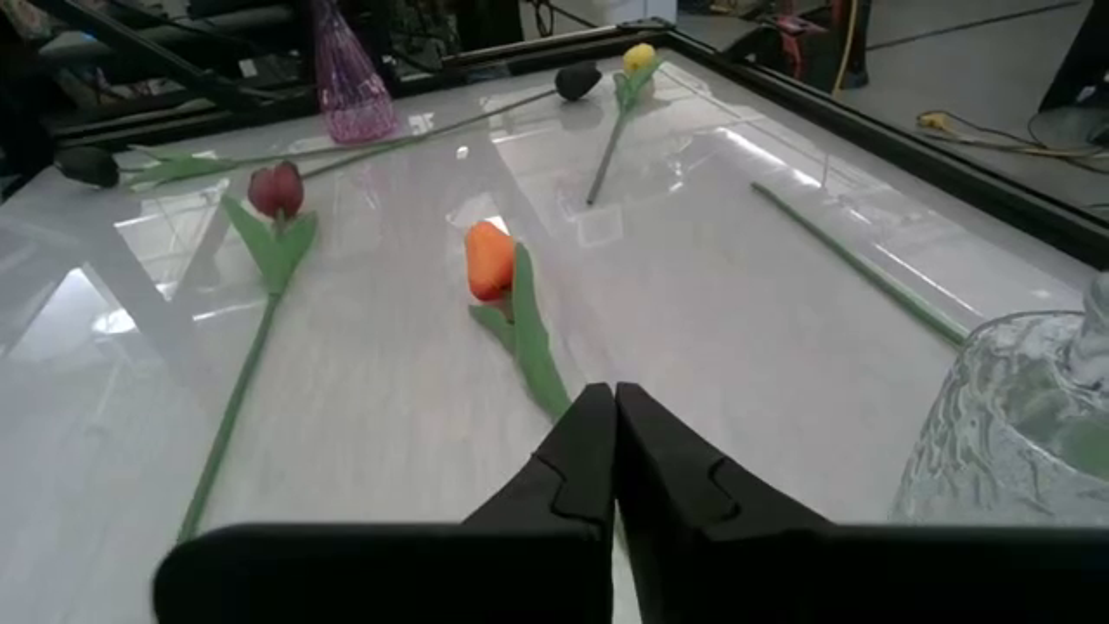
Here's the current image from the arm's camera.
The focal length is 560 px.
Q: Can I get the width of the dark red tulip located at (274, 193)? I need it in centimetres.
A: 3.9
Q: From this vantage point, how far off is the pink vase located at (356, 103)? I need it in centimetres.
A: 55.5
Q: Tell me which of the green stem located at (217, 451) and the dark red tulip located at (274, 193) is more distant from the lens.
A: dark red tulip
